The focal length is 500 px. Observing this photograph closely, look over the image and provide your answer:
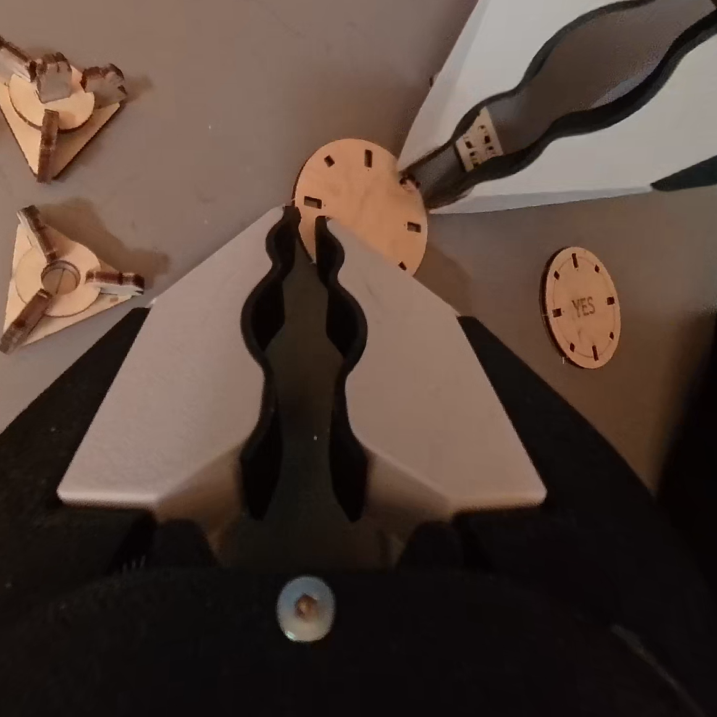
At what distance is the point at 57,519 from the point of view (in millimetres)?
63

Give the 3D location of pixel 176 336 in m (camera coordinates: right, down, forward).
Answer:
(-0.033, -0.005, 0.088)

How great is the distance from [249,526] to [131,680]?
0.303ft

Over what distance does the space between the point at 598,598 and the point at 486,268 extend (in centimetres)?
14.9

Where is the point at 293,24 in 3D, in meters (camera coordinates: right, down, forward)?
(-0.021, -0.112, 0.147)

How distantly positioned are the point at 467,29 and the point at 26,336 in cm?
12.9

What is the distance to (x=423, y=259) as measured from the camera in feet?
0.585

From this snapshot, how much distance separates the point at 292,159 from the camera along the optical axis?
0.484ft

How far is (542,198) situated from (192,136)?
10.2 cm

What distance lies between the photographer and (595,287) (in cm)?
23.2

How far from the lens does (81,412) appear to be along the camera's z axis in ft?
0.245

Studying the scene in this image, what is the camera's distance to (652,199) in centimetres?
27.0

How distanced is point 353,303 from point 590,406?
16.5 cm

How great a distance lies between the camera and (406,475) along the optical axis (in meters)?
0.072

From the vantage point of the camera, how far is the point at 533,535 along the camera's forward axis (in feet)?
0.222

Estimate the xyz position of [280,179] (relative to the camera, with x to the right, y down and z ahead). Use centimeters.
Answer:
(-2.4, -5.6, 14.5)

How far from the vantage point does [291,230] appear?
0.124 m
